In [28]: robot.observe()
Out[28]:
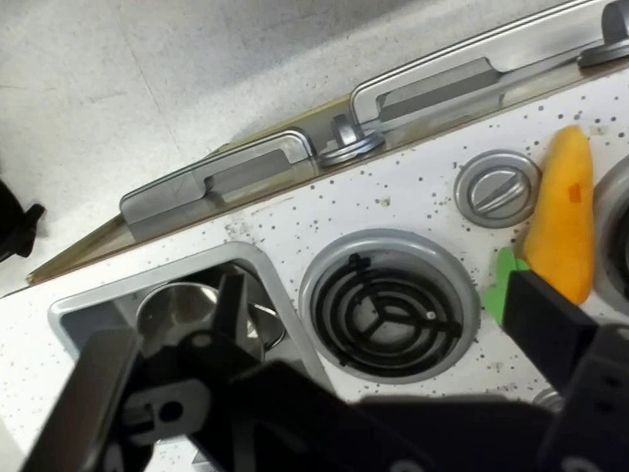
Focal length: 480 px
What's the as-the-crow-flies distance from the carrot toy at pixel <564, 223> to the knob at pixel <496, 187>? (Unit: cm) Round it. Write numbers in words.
five centimetres
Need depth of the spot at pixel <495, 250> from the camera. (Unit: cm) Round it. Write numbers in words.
thirty-four centimetres
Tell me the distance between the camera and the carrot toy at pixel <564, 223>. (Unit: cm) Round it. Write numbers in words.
twenty-nine centimetres
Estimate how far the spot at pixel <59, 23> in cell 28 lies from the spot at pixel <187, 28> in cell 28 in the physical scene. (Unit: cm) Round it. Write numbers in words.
twenty-seven centimetres
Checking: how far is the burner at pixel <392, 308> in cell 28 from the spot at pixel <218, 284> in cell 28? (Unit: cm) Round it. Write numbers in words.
fifteen centimetres
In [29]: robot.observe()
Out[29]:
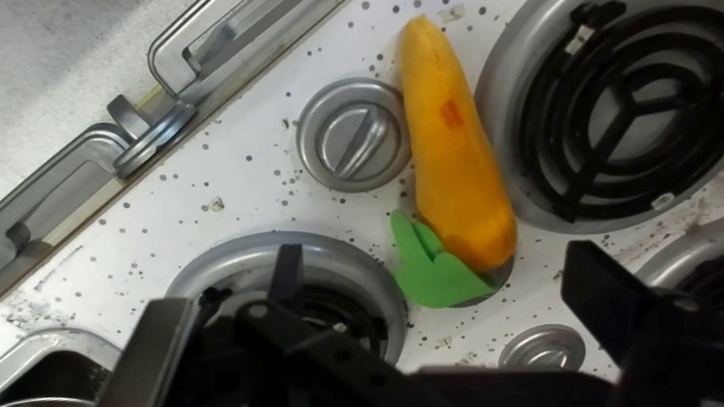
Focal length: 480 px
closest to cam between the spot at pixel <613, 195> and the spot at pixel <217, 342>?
the spot at pixel <217, 342>
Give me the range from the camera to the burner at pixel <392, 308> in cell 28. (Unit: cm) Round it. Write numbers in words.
thirty-seven centimetres
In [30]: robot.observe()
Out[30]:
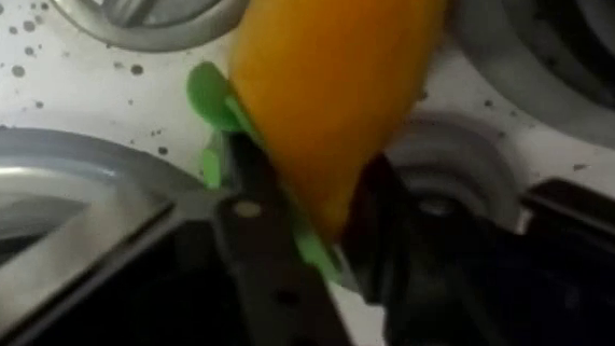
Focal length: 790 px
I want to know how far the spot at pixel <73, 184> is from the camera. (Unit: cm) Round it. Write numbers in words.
nineteen centimetres
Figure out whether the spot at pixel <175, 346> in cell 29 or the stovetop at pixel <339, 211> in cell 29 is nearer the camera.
the spot at pixel <175, 346> in cell 29
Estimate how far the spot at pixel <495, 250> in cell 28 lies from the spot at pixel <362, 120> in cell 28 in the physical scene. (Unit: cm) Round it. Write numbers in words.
nineteen centimetres
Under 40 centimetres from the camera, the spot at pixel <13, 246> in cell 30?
yes
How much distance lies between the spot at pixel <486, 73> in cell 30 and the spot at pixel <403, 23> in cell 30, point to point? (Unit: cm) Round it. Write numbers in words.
five centimetres
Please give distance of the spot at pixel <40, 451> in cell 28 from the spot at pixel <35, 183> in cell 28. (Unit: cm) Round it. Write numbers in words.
one hundred twenty-one centimetres
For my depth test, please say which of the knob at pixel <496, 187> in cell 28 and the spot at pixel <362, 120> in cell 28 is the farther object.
the spot at pixel <362, 120> in cell 28
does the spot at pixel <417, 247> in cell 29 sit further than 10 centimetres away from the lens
yes
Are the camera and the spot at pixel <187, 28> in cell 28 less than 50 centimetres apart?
no
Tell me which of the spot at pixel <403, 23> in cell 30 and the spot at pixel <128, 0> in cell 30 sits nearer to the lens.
the spot at pixel <403, 23> in cell 30
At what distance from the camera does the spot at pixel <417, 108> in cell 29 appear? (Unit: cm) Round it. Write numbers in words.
twenty centimetres
